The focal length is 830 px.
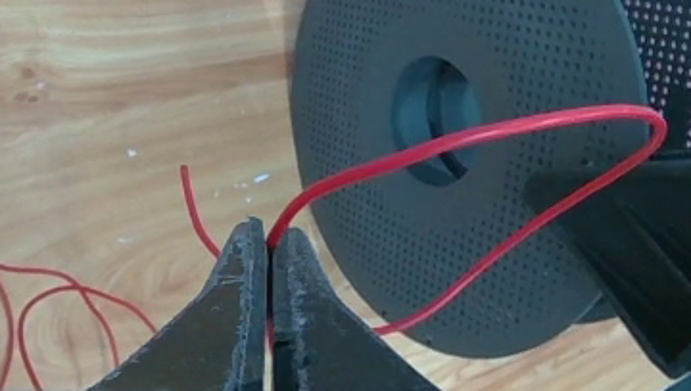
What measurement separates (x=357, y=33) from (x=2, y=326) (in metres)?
0.19

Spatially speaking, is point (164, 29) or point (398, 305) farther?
point (164, 29)

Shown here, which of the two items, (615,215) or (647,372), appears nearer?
(615,215)

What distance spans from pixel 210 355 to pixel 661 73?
267 mm

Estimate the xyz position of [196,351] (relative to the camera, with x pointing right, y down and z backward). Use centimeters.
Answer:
(-1.6, 1.6, -8.8)

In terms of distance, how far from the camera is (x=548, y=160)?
0.29 m

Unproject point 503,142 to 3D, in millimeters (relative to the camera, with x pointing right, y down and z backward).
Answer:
(56, -19, -302)

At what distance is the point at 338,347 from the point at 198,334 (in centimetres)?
1.6

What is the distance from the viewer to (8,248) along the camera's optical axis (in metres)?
0.34

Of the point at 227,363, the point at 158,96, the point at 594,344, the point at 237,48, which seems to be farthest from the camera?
the point at 594,344

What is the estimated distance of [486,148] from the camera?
308 millimetres

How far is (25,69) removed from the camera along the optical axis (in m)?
0.35

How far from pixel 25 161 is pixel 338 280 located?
0.17m

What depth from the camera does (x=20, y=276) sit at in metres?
0.34

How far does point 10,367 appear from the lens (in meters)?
0.34

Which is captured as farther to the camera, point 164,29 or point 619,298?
point 164,29

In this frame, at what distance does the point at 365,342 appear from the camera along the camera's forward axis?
0.310ft

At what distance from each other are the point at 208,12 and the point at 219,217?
4.01 inches

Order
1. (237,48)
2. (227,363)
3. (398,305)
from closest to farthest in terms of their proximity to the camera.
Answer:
(227,363) → (398,305) → (237,48)

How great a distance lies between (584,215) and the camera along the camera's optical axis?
0.28 metres

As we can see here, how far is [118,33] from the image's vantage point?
1.229 feet

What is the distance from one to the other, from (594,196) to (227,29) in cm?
21.3

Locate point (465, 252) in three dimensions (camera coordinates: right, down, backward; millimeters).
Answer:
(45, 21, -324)
